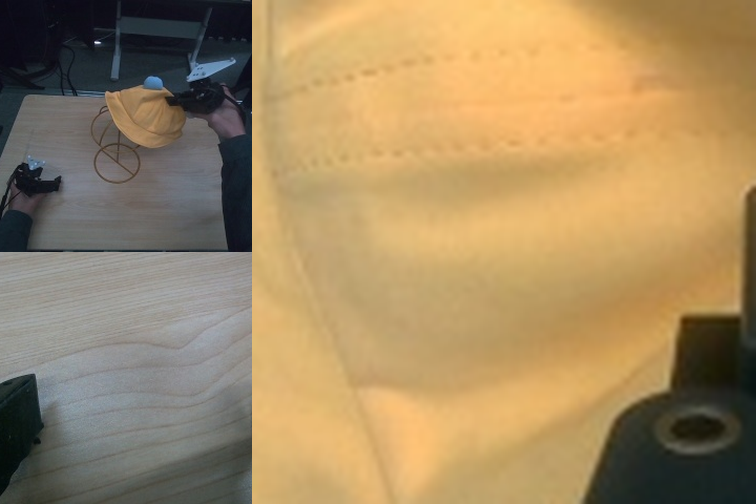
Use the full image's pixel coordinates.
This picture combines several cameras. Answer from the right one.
Input: What's the depth to the spot at pixel 562,123?
A: 6.3 centimeters
B: 13.4 centimeters
Output: B: 13.4 centimeters
Input: What's the depth to the hat at 526,138?
A: 26.8 centimeters
B: 13.7 centimeters
C: 52.3 centimeters
Output: B: 13.7 centimeters
Input: What's the depth to the spot at pixel 496,491?
A: 41.8 centimeters
B: 29.6 centimeters
C: 21.0 centimeters
D: 14.9 centimeters
Output: D: 14.9 centimeters
